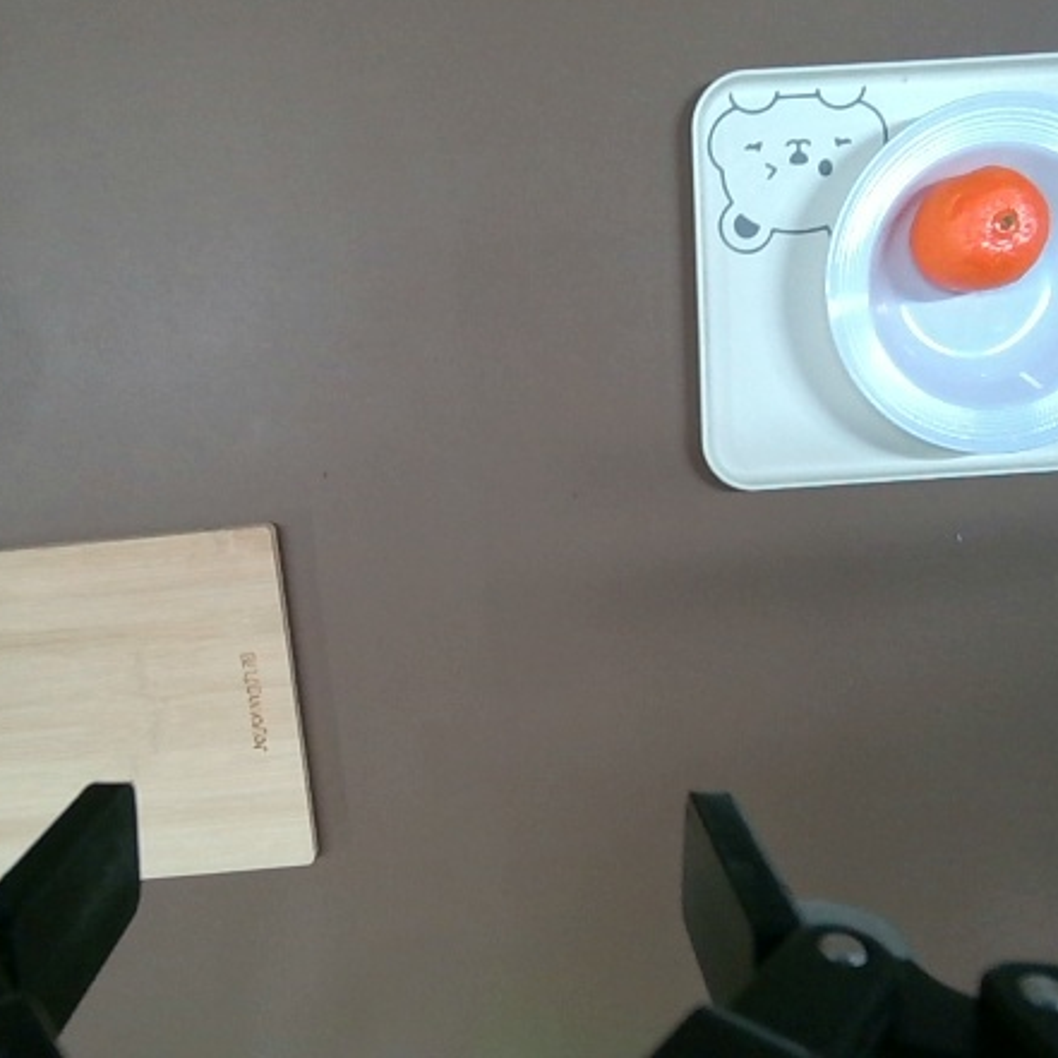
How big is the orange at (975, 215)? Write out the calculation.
True size ≈ 6.7 cm
Endpoints: (963, 176), (997, 286)
Size in the image = √((997 - 963)² + (286 - 176)²) = 115 px
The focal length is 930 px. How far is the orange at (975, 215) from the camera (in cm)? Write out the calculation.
Distance = focal length × true size / size in the image = 930 × 6.7 / 115 = 54.2 cm
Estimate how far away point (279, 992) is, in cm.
66.8
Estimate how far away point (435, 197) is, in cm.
59.9
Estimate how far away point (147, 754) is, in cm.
63.2
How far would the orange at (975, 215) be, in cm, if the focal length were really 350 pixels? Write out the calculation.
Distance = focal length × true size / size in the image = 350 × 6.7 / 115 = 20.4 cm
